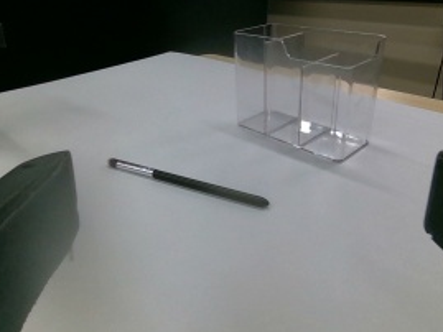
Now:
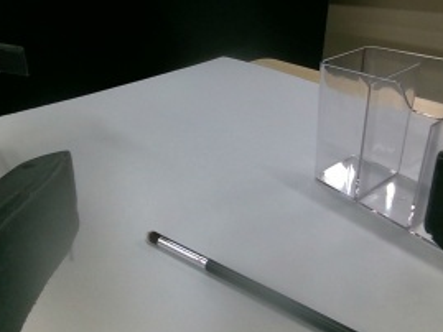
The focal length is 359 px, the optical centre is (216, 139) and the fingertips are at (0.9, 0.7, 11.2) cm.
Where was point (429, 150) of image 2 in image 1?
[302, 87]
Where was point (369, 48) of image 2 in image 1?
[273, 25]
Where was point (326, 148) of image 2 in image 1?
[244, 100]
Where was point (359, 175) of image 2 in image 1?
[268, 119]
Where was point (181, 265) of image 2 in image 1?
[135, 177]
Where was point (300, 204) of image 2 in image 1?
[225, 139]
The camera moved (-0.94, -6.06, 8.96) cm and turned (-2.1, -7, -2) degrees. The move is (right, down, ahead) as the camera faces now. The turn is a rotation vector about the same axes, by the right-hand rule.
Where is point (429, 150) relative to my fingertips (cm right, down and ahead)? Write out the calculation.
Same point in image 1: (302, 87)
Lens distortion: small
With the camera's turn undone = (302, 87) rotated by (2.1, 7, 2) degrees = (353, 75)
Disparity in x = 353 - 429 = -76 px
Pixels from centre = 353 - 216 = 137 px
Depth = (focal length * move right - pixels from centre * move ahead) / disparity = (359 * (-0.94) - 137 * 8.96) / (-76) = (-337.46 - 1227.52) / (-76) = -1564.98 / (-76) = 20.6 cm
Right of the camera = (x - centre x) * depth / focal length = (429 - 216) * 20.6 / 359 = 12.2 cm
Down from the camera = (y - centre y) * depth / focal length = (150 - 139) * 20.6 / 359 = 0.6 cm
Offset = (right, down, depth) - fingertips = (12.2, 0.6, 20.6) - (0.9, 0.7, 11.2) = (11.3, -0.1, 9.4) cm
Would the fingertips close on that exact spot? no
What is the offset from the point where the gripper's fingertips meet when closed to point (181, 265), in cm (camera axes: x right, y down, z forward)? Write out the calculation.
Same point in image 1: (135, 177)
Lens distortion: small
With the camera's turn undone = (135, 177) rotated by (2.1, 7, 2) degrees = (179, 161)
Disparity in y = 161 - 265 = -104 px
Pixels from centre = 161 - 139 = 22 px
Depth = (focal length * move down - pixels from centre * move ahead) / disparity = (359 * (-6.06) - 22 * 8.96) / (-104) = (-2175.54 - 197.12) / (-104) = -2372.66 / (-104) = 22.8 cm
Right of the camera = (x - centre x) * depth / focal length = (181 - 216) * 22.8 / 359 = -2.2 cm
Down from the camera = (y - centre y) * depth / focal length = (265 - 139) * 22.8 / 359 = 8.0 cm
Offset = (right, down, depth) - fingertips = (-2.2, 8.0, 22.8) - (0.9, 0.7, 11.2) = (-3.1, 7.3, 11.6) cm
Would the fingertips close on that exact spot? no
